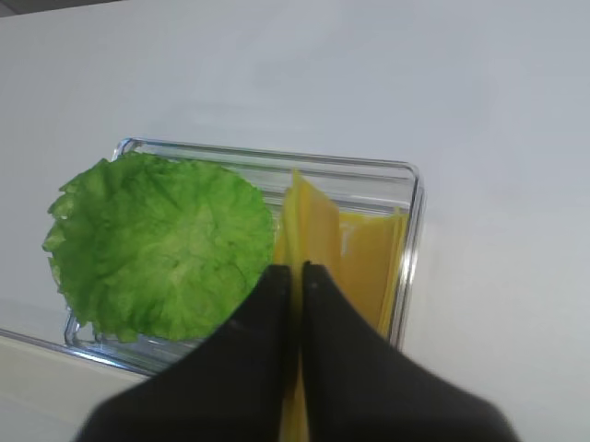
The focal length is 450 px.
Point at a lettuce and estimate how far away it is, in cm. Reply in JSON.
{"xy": [159, 243], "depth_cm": 29.5}
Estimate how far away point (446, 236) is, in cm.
27.7
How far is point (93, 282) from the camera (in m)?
0.269
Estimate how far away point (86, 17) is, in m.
0.450
